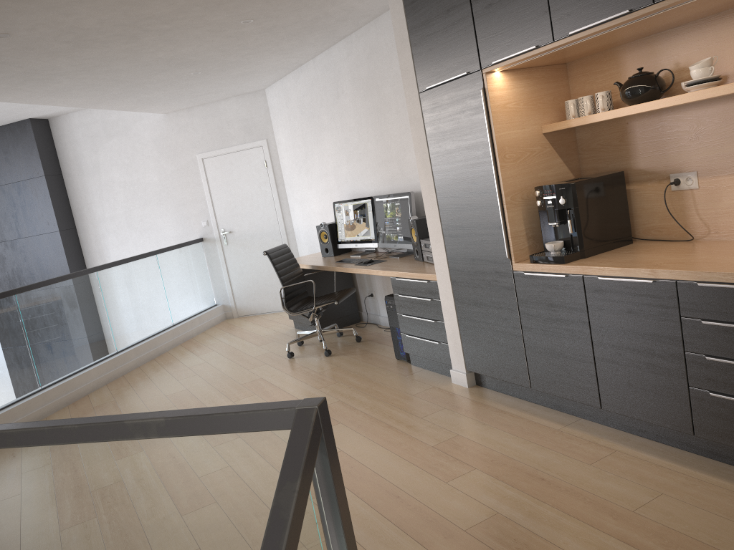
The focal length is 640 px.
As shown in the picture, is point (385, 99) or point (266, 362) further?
point (266, 362)

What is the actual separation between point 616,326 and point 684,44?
1358mm

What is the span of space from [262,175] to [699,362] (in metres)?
5.99

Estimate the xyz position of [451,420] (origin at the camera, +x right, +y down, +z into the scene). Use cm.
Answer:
(49, 84, 367)

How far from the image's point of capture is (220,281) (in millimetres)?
8214

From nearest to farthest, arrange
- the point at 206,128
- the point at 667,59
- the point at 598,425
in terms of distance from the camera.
the point at 667,59
the point at 598,425
the point at 206,128

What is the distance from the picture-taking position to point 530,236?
3.53 m

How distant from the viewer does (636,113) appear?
299cm

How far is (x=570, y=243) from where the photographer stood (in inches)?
129

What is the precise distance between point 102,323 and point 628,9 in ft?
17.8

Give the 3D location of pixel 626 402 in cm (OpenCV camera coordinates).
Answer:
(123, 61, 302)

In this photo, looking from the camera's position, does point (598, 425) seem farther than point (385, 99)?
No

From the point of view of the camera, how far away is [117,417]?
1549mm

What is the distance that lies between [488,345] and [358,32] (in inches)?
121

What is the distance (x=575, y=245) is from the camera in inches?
128

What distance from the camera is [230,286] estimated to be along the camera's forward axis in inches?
322

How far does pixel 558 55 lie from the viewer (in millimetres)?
3198

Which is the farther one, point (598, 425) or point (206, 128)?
point (206, 128)

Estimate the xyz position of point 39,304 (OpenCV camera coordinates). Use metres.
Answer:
(-2.86, 0.26, 5.55)

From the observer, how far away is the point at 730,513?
7.71 feet

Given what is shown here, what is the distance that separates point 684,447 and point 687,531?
636mm

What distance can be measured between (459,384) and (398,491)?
1.37 metres

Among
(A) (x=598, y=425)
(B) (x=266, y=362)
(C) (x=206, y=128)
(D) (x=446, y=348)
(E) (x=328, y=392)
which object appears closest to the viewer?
(A) (x=598, y=425)
